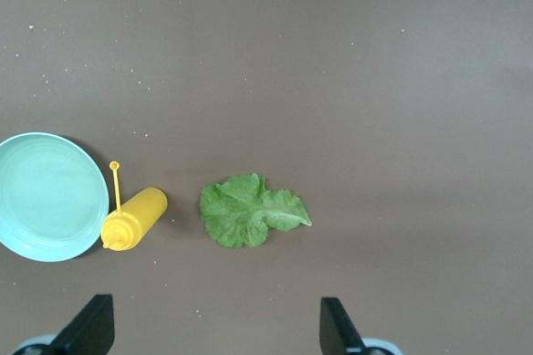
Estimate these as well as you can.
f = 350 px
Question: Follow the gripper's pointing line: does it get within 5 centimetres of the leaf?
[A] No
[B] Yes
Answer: [B]

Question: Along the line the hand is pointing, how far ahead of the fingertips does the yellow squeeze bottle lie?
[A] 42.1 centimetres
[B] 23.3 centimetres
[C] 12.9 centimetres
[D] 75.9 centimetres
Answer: [B]

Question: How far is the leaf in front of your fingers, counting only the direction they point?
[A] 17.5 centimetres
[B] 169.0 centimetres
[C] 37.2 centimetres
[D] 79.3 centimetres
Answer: [C]

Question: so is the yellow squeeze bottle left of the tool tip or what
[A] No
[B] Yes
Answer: [B]

